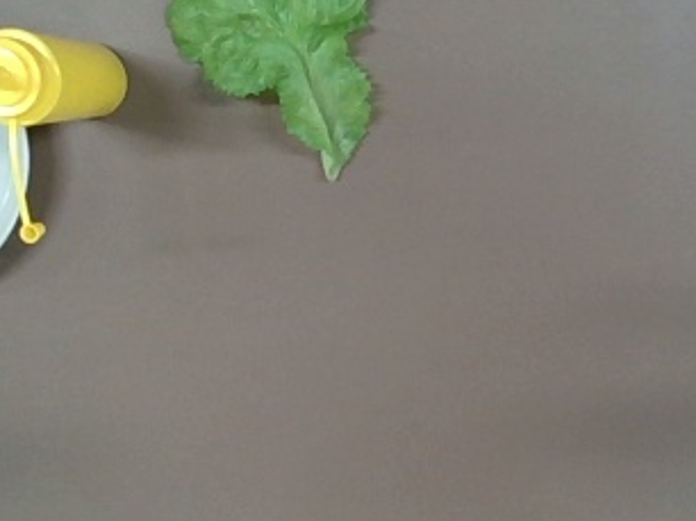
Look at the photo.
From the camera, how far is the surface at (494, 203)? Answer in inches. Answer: 23.5 inches
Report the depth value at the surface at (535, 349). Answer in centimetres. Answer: 61.5 centimetres
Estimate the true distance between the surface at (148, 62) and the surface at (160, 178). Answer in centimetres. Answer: 7.6 centimetres
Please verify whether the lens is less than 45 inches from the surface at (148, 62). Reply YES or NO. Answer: YES
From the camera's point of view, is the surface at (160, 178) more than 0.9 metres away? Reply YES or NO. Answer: NO
